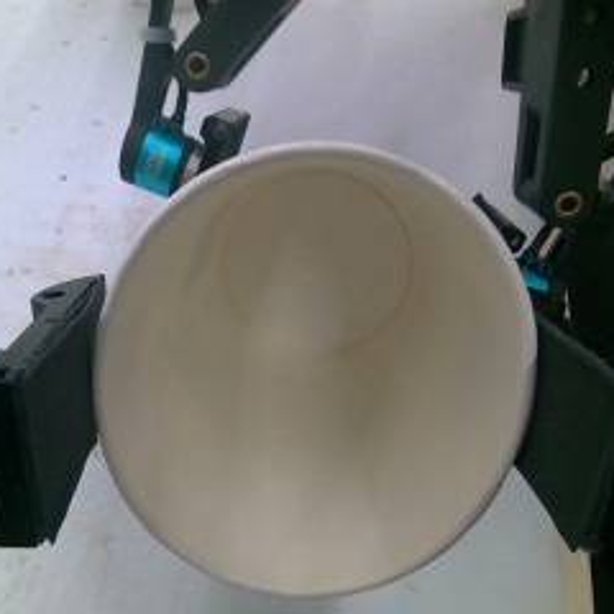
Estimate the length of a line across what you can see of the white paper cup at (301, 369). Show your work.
Physical size ~ 6.9 cm
Endpoints: (95, 369), (533, 369)
Apparent size = 533 - 95 = 438 px
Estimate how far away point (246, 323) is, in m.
0.15
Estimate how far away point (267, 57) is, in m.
0.26
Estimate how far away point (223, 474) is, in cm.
10.3
